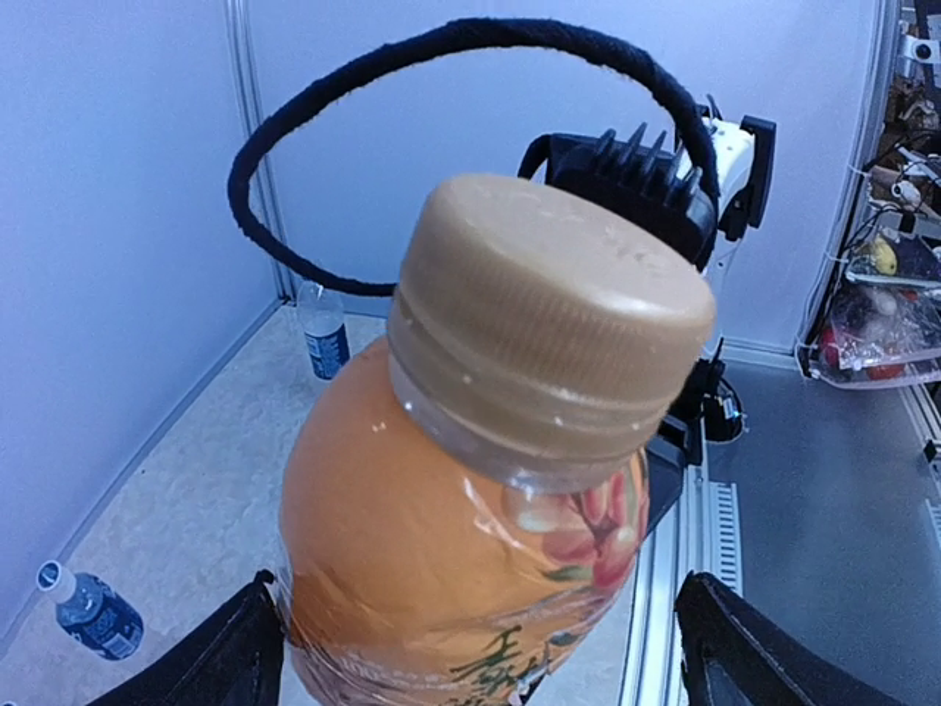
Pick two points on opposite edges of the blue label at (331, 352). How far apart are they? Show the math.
Real span ≈ 5.4 cm
Endpoints: (310, 358), (347, 349)
Span in pixels = √((347 - 310)² + (358 - 349)²) = 38 px
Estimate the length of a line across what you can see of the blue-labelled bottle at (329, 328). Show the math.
Real span ≈ 5.6 cm
Endpoints: (303, 332), (344, 326)
Span in pixels = √((344 - 303)² + (332 - 326)²) = 41 px
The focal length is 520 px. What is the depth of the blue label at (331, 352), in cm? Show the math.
Distance from the camera = focal length × real span / span in pixels = 520 × 5.4 / 38 = 73.9 cm
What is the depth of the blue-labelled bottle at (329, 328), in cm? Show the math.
Distance from the camera = focal length × real span / span in pixels = 520 × 5.6 / 41 = 71.0 cm
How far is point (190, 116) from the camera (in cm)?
69.1
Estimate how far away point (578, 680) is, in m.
0.436
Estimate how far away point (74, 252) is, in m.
0.537
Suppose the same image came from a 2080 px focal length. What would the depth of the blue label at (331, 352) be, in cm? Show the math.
Distance from the camera = focal length × real span / span in pixels = 2080 × 5.4 / 38 = 295.6 cm
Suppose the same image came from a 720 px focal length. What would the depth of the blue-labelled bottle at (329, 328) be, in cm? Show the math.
Distance from the camera = focal length × real span / span in pixels = 720 × 5.6 / 41 = 98.3 cm
